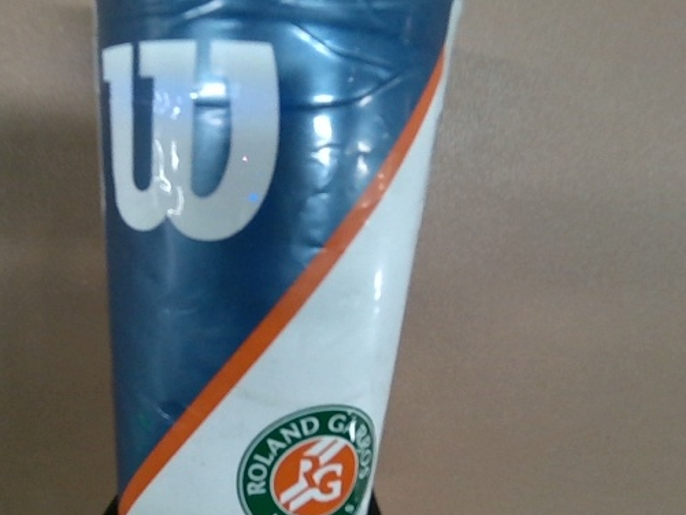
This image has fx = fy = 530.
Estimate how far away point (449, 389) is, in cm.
18.2
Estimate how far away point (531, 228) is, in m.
0.168
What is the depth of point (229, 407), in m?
0.092
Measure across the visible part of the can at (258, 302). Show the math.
Physical size ≈ 5.3 cm
Edges: (110, 302), (404, 302)
Size in the image = 404 - 110 = 294 px
